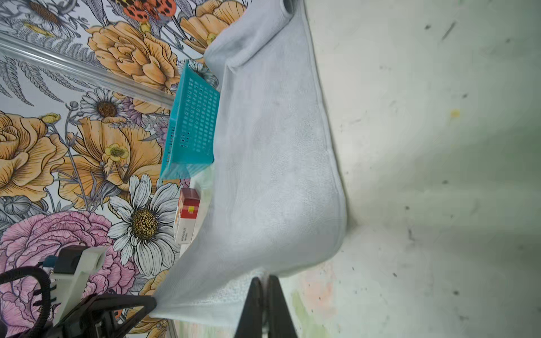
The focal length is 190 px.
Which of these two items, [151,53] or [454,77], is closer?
[454,77]

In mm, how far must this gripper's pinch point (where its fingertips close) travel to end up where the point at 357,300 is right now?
80

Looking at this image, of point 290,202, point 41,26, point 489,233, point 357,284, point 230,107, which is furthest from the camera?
point 41,26

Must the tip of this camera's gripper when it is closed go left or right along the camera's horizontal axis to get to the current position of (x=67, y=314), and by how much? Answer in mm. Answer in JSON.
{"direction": "left", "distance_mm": 262}

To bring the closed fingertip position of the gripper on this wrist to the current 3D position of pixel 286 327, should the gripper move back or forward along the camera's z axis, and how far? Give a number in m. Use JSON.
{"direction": "back", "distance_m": 0.032}

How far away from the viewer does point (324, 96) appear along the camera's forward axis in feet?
0.614

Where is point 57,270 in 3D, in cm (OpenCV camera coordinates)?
(-27.7, 11.3, 25.1)

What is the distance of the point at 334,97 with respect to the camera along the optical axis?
0.177 metres

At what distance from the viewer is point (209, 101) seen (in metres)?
0.496

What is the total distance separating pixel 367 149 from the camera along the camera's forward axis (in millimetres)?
142

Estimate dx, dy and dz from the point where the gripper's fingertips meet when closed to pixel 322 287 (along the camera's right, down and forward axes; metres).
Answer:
(0.049, 0.033, 0.062)

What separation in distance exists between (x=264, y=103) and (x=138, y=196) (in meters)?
0.628

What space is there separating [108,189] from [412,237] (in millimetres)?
813

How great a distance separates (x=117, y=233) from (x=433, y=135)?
82.5 cm

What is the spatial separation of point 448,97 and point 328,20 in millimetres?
152

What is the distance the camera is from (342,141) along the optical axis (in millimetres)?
162

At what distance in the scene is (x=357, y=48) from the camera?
0.164 meters

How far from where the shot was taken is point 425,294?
10.2 cm

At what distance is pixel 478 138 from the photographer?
0.094 m

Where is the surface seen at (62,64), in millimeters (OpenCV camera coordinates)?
(-635, -339, 594)

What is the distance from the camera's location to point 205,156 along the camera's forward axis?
1.566 feet

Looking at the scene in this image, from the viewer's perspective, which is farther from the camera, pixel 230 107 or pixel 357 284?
pixel 230 107

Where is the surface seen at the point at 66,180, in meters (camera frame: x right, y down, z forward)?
(-0.620, 0.001, 0.588)

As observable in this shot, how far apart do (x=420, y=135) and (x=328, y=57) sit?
0.122m

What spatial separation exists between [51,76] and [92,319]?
0.730 m

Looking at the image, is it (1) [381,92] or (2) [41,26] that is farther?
(2) [41,26]

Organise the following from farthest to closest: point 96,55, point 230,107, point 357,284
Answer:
point 96,55 → point 230,107 → point 357,284
